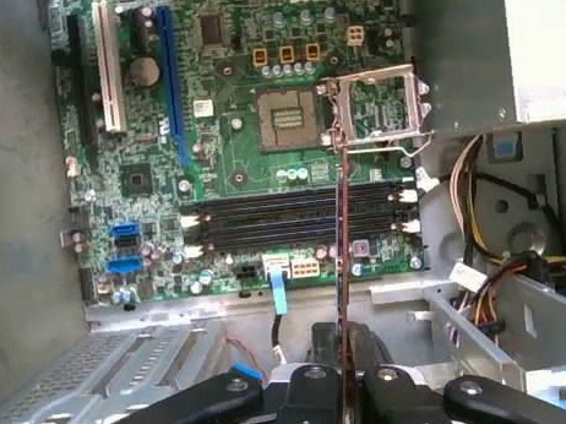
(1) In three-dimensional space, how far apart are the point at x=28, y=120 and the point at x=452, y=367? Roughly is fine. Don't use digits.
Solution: Thirty-one centimetres
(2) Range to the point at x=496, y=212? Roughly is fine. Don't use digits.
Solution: Thirty-five centimetres
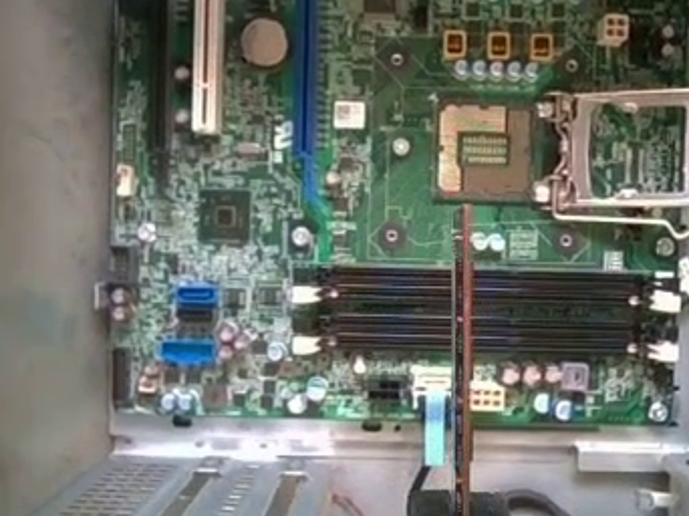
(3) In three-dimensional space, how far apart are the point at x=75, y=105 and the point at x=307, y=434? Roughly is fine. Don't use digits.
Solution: Seventeen centimetres
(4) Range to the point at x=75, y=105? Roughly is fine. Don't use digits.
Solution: Thirty-two centimetres
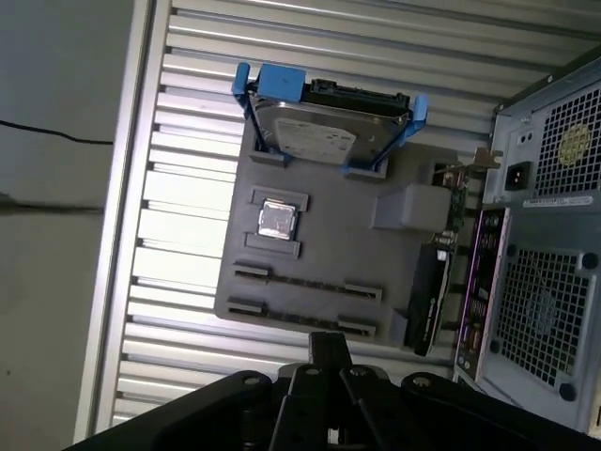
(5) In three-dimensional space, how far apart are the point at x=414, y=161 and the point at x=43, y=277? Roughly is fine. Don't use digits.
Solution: One hundred twenty-four centimetres
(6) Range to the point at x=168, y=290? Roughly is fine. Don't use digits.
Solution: Thirty-eight centimetres
